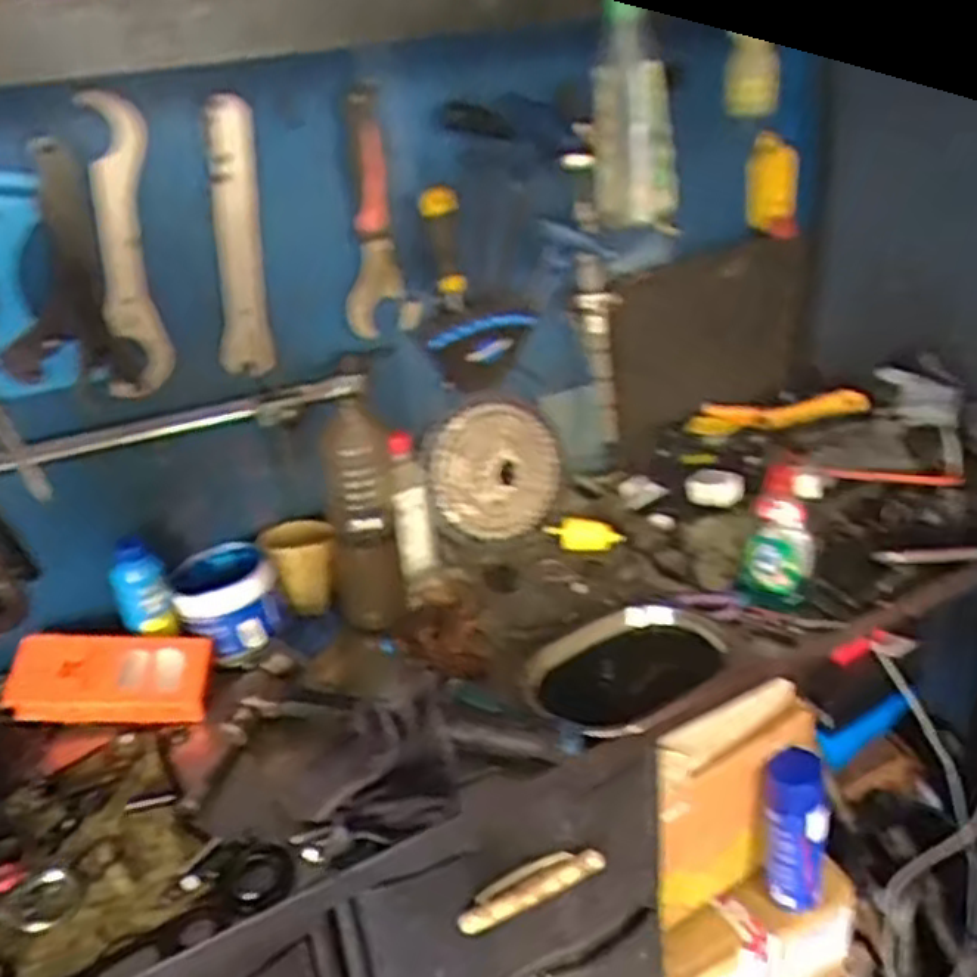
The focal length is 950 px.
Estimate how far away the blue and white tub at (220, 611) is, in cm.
101.0
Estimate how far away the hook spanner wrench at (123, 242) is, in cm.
88.0
